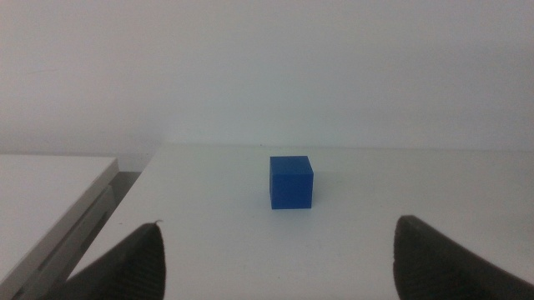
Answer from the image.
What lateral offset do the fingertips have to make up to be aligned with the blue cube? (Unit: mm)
right by 26 millimetres
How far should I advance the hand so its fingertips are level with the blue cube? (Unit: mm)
around 300 millimetres
